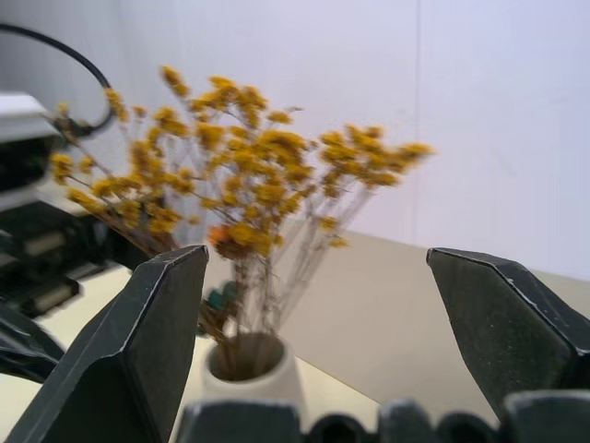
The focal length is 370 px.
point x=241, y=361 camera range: 25 centimeters.
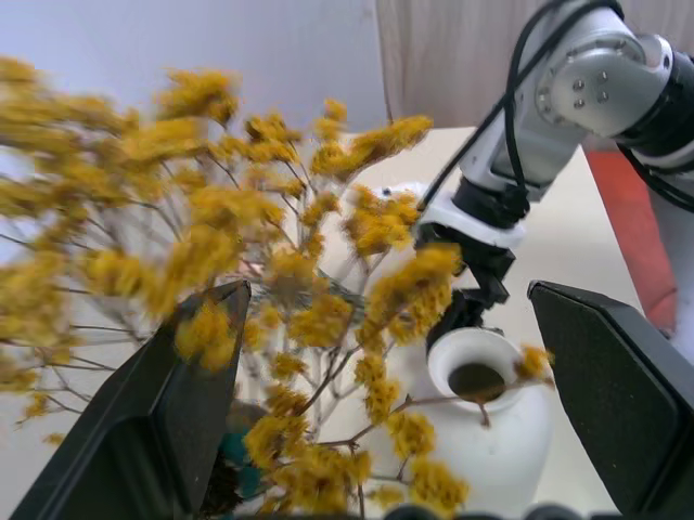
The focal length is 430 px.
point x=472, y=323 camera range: 31 centimeters.
